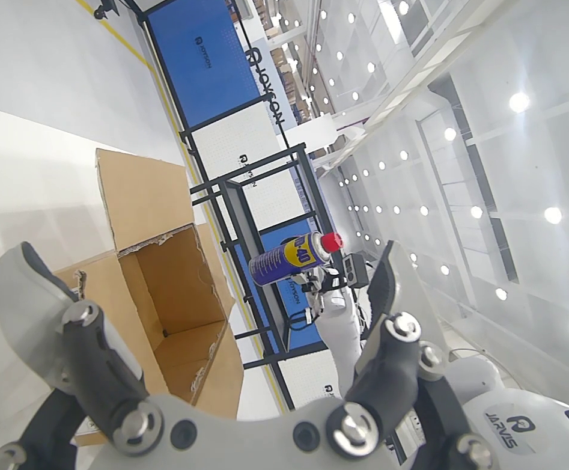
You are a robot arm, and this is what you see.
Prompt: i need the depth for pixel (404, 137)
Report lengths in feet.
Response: 18.6 feet

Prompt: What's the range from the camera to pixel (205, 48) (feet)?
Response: 10.2 feet

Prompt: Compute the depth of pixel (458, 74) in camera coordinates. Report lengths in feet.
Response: 15.1 feet

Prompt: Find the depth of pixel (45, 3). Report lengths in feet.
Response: 4.9 feet

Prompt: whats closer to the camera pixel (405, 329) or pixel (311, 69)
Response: Pixel (405, 329)

